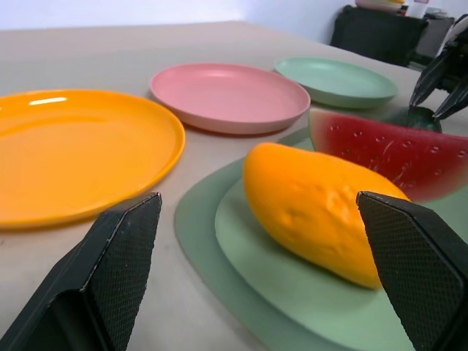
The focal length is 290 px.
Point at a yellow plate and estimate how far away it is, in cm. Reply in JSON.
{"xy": [82, 150], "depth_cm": 24.0}
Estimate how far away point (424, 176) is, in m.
0.186
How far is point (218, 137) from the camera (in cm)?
28.3
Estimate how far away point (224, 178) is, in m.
0.226
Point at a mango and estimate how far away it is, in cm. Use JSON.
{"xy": [301, 191], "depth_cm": 14.2}
